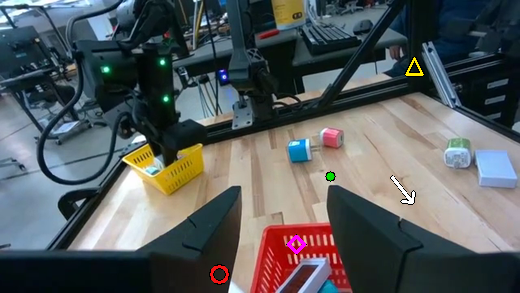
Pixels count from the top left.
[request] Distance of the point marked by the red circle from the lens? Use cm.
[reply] approximately 7.1 centimetres
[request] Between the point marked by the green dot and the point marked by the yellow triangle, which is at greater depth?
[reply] the point marked by the yellow triangle
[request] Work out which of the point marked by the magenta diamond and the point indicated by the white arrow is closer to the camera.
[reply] the point marked by the magenta diamond
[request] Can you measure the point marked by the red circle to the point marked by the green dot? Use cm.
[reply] approximately 36.8 centimetres
